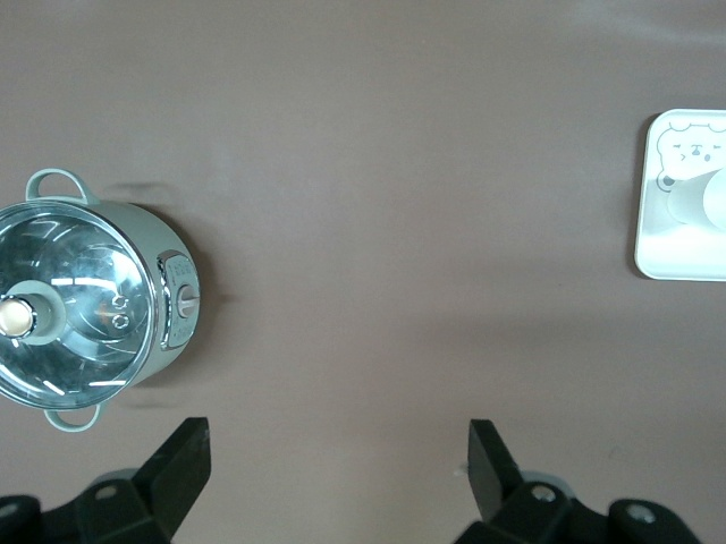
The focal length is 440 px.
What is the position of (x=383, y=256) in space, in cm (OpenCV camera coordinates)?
(2.4, -2.8, 60.5)

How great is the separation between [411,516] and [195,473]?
593 mm

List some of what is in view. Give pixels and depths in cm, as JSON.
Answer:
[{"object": "cup", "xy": [694, 204], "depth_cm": 52.3}]

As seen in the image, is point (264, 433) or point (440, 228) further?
point (264, 433)

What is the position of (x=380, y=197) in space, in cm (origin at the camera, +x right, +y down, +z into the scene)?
(1.9, -10.7, 59.6)

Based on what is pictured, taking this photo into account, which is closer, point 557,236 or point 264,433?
point 557,236

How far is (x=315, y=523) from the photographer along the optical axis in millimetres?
651

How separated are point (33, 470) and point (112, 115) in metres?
0.540

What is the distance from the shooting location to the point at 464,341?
24.19 inches

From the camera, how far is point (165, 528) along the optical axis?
0.120 meters

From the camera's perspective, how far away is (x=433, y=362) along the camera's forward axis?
24.36 inches

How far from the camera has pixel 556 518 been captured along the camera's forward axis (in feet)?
0.317

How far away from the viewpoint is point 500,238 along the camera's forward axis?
597mm

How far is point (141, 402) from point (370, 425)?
33.7 centimetres

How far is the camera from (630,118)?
1.887 ft

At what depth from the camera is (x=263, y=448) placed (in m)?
0.641

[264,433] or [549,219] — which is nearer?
[549,219]

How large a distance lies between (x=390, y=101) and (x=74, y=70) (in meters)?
0.431
